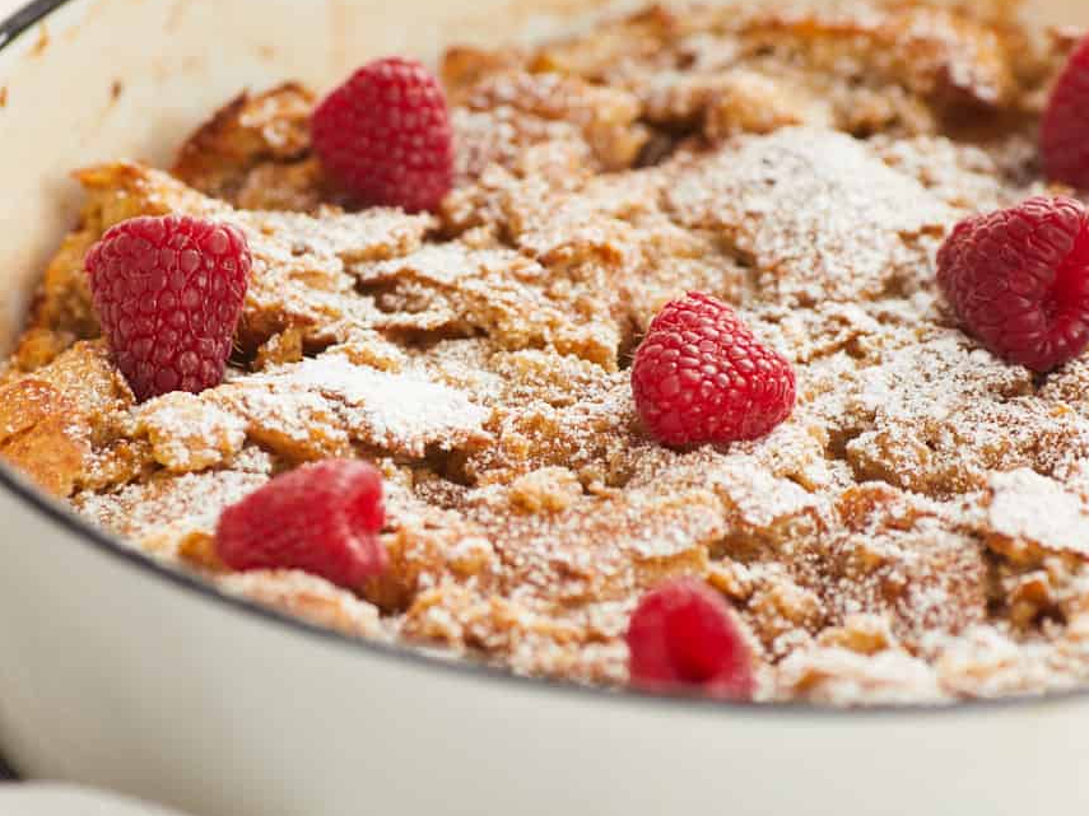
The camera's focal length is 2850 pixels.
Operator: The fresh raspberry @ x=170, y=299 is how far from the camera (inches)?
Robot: About 14.6 inches
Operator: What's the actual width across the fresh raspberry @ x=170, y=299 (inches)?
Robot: About 0.8 inches
